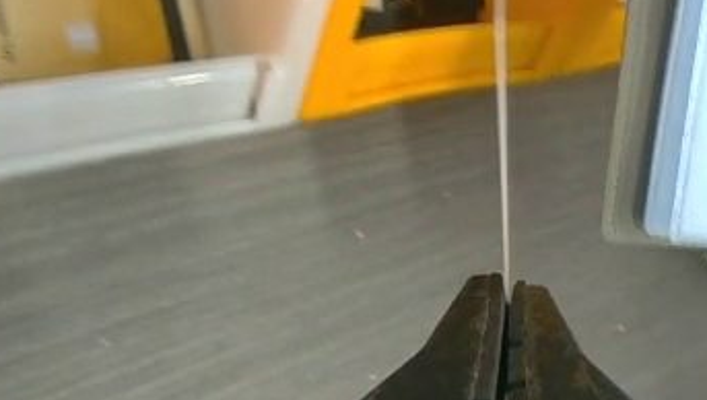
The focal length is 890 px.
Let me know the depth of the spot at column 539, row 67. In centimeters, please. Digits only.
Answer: 34
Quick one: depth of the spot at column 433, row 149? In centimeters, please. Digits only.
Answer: 36
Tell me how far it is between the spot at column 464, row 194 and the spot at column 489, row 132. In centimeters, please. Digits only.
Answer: 3
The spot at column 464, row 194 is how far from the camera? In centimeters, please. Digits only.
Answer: 36
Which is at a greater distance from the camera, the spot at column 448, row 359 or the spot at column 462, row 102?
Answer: spot at column 462, row 102
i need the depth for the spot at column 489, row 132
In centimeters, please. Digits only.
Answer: 37
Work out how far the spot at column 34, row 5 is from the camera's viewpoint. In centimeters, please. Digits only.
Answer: 28
